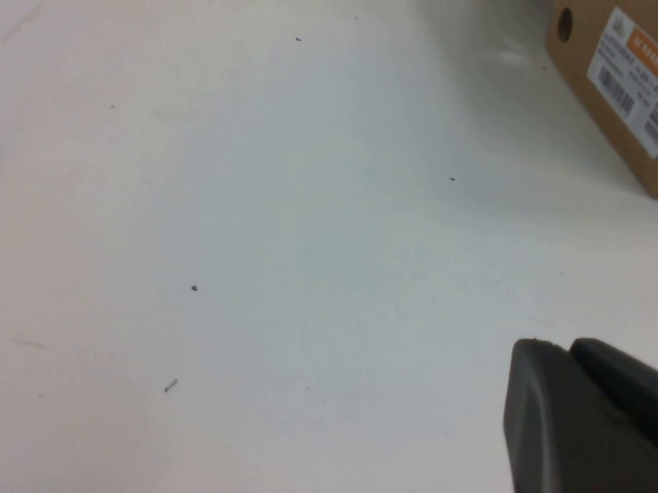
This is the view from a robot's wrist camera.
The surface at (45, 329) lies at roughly 9.8 inches from the camera.
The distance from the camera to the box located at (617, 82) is 16.0 inches.
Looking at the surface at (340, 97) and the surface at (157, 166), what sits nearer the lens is the surface at (157, 166).
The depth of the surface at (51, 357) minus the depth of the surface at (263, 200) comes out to -3.3 inches.
